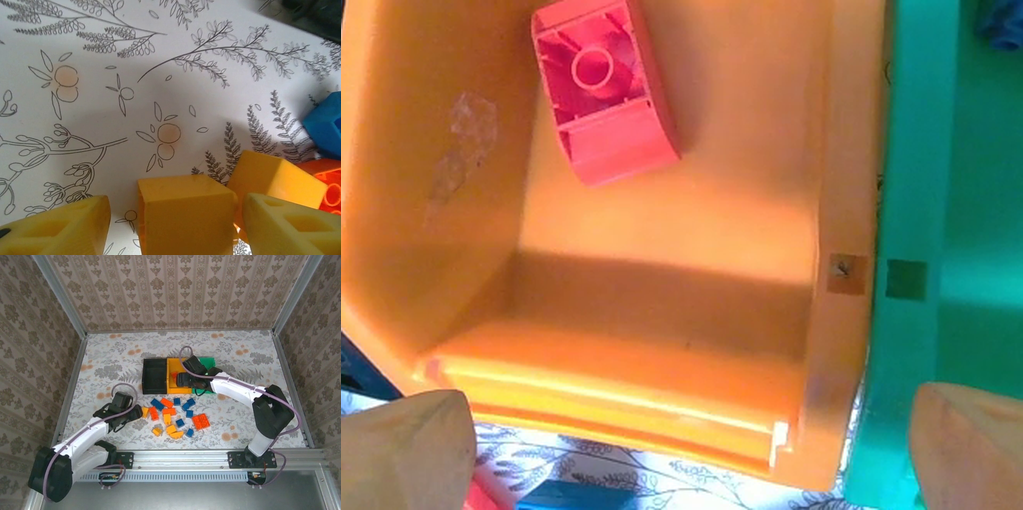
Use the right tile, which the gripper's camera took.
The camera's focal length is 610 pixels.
1. From the wrist camera view, is the red brick at (605, 81) on the gripper's left side? (Y/N)
Y
2. Measure the gap from the fingertips to the orange bin at (695, 263). In cm, please.
9.7 centimetres
3. Determine the axial distance between the fingertips and the red brick at (605, 81). In cm, please.
10.6 centimetres
